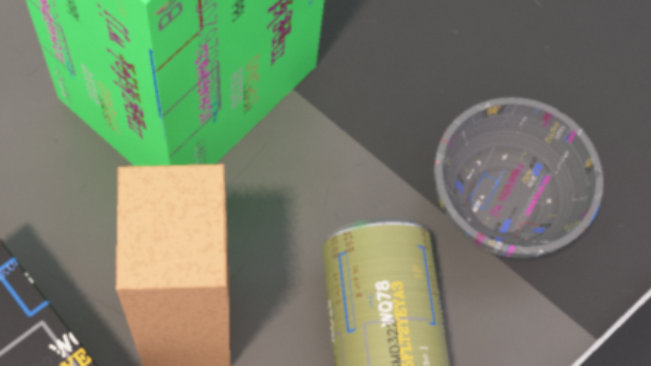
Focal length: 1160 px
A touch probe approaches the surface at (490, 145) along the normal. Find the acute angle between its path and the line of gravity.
~53 degrees
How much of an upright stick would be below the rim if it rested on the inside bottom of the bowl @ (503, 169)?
~4cm
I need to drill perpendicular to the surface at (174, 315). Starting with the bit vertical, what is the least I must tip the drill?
~90 degrees
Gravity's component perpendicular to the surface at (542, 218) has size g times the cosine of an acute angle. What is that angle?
~47 degrees
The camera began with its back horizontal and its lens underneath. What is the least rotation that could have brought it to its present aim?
~22 degrees
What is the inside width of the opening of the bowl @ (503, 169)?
~8cm
